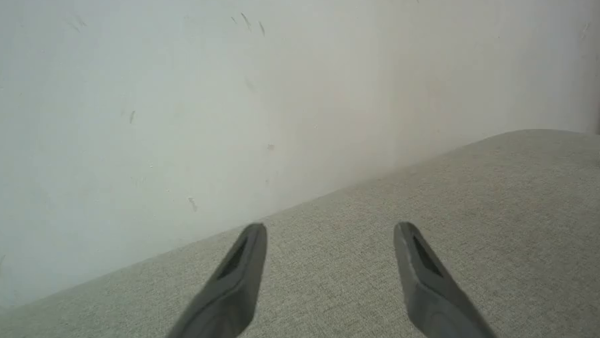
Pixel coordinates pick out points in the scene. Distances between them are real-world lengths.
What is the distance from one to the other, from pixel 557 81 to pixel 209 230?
767 millimetres

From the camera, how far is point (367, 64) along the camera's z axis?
484 millimetres

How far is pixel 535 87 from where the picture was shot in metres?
0.635

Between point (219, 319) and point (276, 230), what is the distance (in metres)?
0.249

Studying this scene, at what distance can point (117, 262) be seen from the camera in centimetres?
44.1

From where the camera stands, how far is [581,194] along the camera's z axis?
26.2 cm

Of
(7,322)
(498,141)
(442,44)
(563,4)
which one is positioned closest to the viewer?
(7,322)

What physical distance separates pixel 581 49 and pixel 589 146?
1.503 ft

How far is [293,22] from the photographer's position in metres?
0.430

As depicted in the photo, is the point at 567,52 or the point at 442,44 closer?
the point at 442,44

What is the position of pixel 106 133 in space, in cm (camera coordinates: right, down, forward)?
(-21.4, -3.8, 39.5)

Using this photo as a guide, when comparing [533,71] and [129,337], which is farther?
[533,71]

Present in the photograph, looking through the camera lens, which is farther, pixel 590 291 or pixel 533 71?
pixel 533 71

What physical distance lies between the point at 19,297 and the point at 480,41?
0.758m

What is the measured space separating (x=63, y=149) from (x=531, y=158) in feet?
1.735

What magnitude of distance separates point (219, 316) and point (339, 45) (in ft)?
1.446

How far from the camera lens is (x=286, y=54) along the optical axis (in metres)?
0.438

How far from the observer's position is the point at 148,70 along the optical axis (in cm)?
39.1

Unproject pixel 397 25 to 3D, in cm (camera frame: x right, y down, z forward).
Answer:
(14.3, -21.3, 48.2)

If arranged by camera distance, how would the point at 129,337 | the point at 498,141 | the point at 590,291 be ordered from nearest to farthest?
the point at 590,291
the point at 129,337
the point at 498,141

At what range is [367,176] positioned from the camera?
543mm

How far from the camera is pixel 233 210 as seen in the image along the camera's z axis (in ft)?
1.563

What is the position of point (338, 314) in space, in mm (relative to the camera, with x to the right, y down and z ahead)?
(23, 88, 193)
